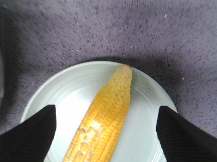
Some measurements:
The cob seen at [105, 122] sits 164 mm from the camera.
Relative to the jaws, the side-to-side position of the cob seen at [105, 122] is 1 mm left.
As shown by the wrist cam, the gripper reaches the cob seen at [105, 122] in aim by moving down.
